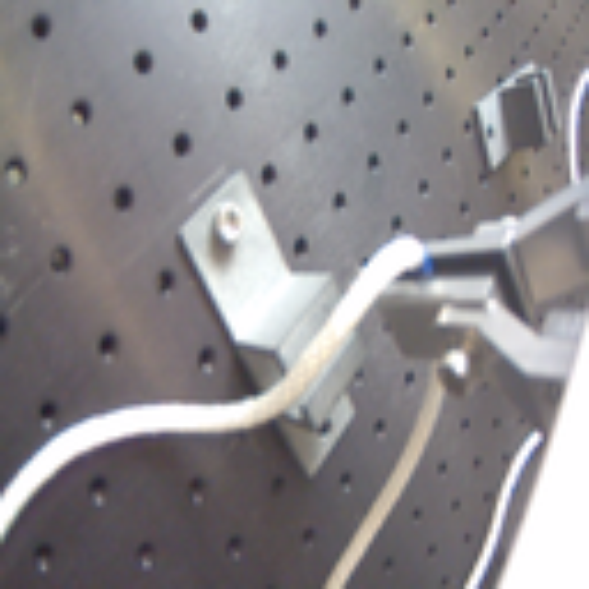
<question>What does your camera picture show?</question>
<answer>It shows bent metal brackets and pale cables on a dark panel full of evenly spaced holes.</answer>
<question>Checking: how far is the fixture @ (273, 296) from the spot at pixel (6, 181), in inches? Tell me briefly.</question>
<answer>Estimated: 3.7 in.</answer>
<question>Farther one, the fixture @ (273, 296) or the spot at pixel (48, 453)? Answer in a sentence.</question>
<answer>The fixture @ (273, 296) is further away.</answer>
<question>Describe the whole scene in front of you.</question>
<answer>A dark metal surface covered in a grid of holes fills the view, with bent grey metal brackets on it. A thick white cable curves across the middle from a dark connector-like part on the right, and thinner cables are visible nearby. A bright white area fills the lower right corner.</answer>
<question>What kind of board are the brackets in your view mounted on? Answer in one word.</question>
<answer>Pegboard</answer>
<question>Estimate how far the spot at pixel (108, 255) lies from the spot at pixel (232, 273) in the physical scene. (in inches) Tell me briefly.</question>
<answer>Around 1.7 in.</answer>
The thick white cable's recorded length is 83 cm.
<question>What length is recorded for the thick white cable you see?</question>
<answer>The thick white cable's recorded length is 83 cm.</answer>
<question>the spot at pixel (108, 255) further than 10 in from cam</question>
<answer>no</answer>
